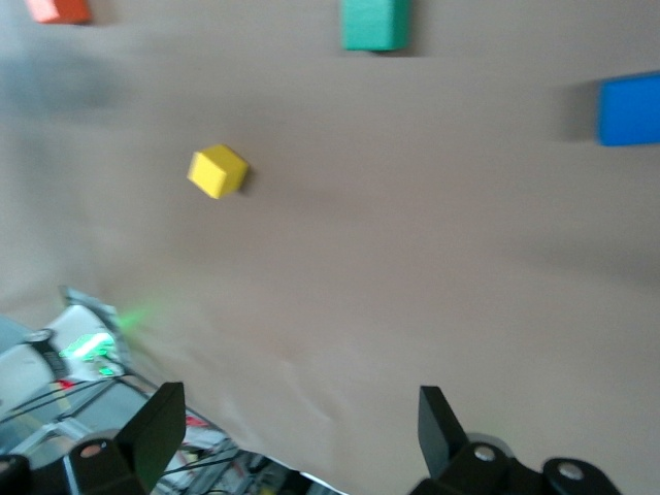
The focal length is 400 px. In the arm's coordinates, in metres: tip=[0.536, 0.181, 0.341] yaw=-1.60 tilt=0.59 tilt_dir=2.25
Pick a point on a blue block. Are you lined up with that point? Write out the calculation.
Blue block: at (629, 119)
Where the gripper would land: (460, 173)
Offset right in the picture ≈ 0.128 m
Offset up in the picture ≈ 0.075 m
Picture right, in the arm's axes = (cos(yaw), sin(yaw)) = (cos(-1.60), sin(-1.60)) = (-0.029, -1.000)
Picture up, in the arm's axes = (-sin(yaw), cos(yaw)) = (1.000, -0.029)
Move = offset right × picture right + offset up × picture up = 0.128 × (-0.029, -1.000) + 0.075 × (1.000, -0.029) = (0.071, -0.130) m
Target = tip + move = (0.536, 0.181) + (0.071, -0.130) = (0.607, 0.051) m
Length of the move = √(0.071² + (-0.130)²) = 0.148 m
Lined up (within 0.02 m)? 0.148 ≥ 0.02, so no
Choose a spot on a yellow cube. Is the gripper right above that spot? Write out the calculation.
Yellow cube: at (219, 169)
Where the gripper would land: (460, 173)
Offset right in the picture ≈ -0.303 m
Offset up in the picture ≈ -0.023 m
Picture right, in the arm's axes = (cos(yaw), sin(yaw)) = (cos(-1.60), sin(-1.60)) = (-0.029, -1.000)
Picture up, in the arm's axes = (-sin(yaw), cos(yaw)) = (1.000, -0.029)
Move = offset right × picture right + offset up × picture up = -0.303 × (-0.029, -1.000) + (-0.023) × (1.000, -0.029) = (-0.014, 0.304) m
Target = tip + move = (0.536, 0.181) + (-0.014, 0.304) = (0.522, 0.485) m
Length of the move = √((-0.014)² + 0.304²) = 0.304 m
Lined up (within 0.02 m)? 0.304 ≥ 0.02, so no
